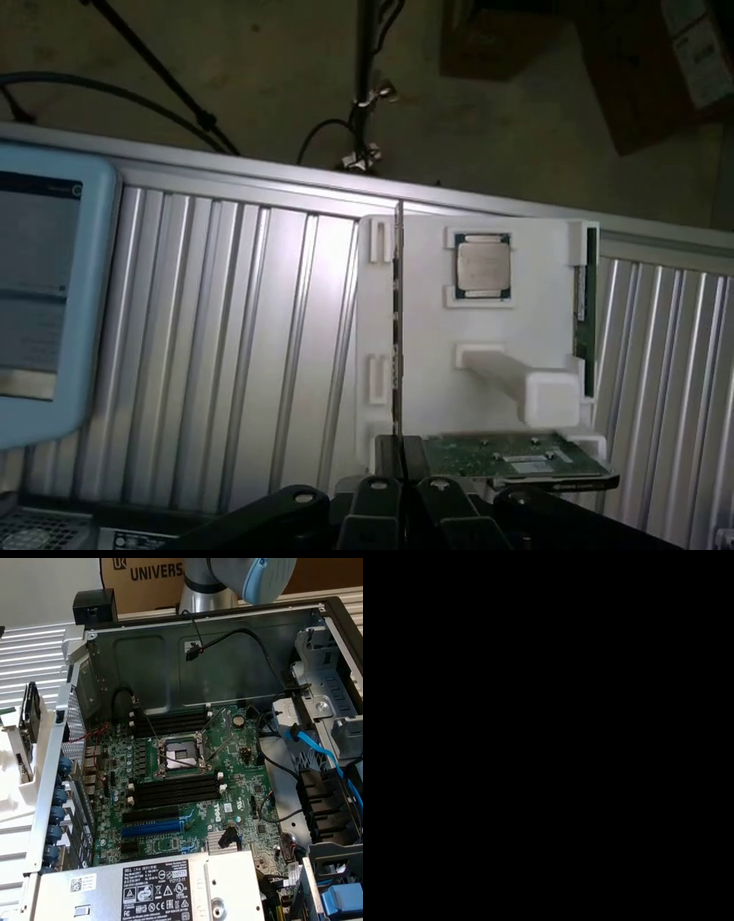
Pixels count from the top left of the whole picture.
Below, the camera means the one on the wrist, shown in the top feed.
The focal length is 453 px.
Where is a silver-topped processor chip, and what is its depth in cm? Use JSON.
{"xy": [483, 265], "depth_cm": 35.9}
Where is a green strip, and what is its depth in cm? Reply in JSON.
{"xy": [588, 287], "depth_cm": 35.5}
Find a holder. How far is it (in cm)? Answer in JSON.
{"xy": [517, 343], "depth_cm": 37.2}
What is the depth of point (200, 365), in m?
0.37
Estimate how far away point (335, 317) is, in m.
0.38
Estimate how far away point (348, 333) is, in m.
0.38
